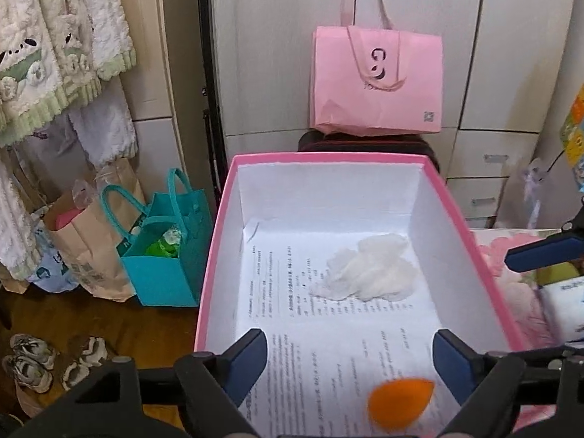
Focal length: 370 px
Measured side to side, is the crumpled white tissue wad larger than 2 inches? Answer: yes
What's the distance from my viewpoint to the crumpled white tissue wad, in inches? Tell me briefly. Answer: The depth of the crumpled white tissue wad is 15.5 inches.
